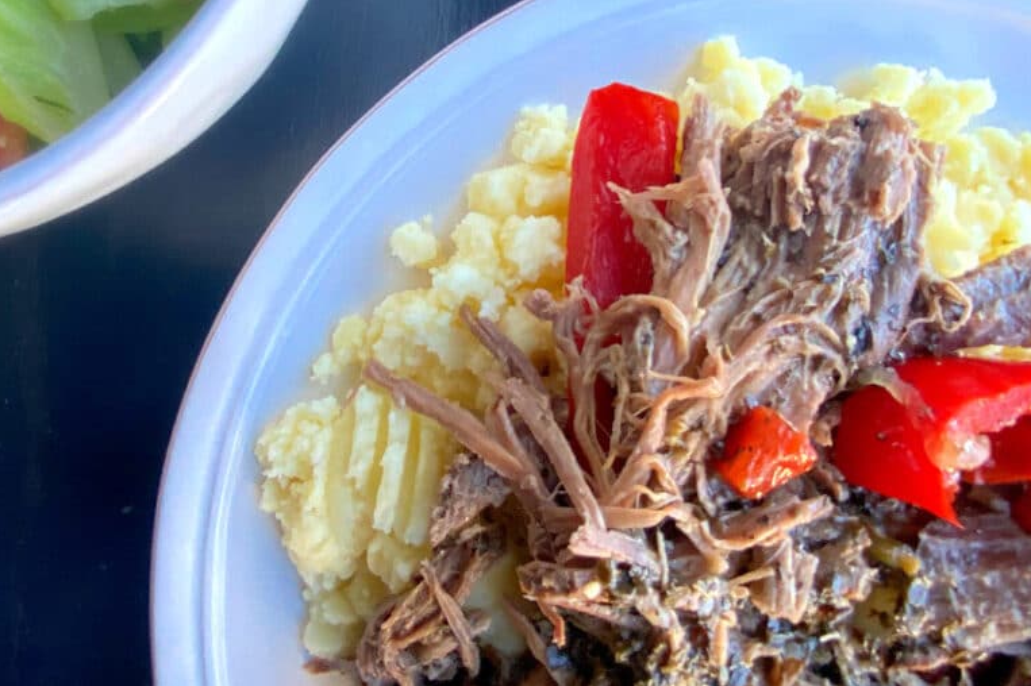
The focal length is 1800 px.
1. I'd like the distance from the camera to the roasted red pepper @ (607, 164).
35.4 cm
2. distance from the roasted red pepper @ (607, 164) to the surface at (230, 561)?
11.5 cm
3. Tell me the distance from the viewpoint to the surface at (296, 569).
38.3 cm
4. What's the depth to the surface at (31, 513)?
42.8 cm
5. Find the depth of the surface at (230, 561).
38.2 cm
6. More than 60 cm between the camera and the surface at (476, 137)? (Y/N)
N
